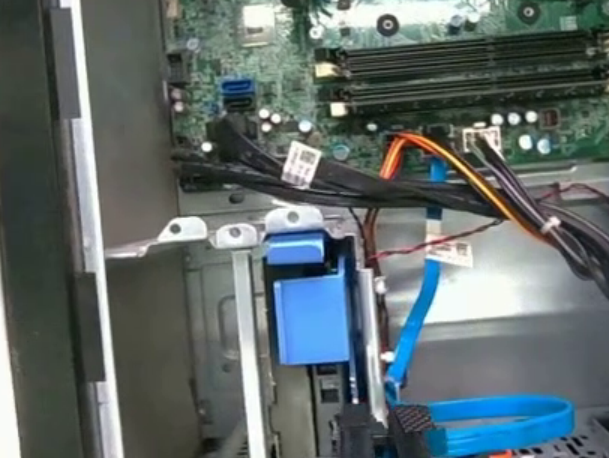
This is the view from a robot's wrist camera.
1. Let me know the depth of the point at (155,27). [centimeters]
It's 30.0 centimeters away.
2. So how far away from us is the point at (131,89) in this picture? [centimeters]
Approximately 24.9 centimeters.
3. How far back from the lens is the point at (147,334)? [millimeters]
267 millimeters.
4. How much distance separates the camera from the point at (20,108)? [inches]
It's 6.7 inches away.
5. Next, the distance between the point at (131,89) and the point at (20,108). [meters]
Best guess: 0.083 meters.
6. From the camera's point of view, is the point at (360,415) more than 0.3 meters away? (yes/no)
No
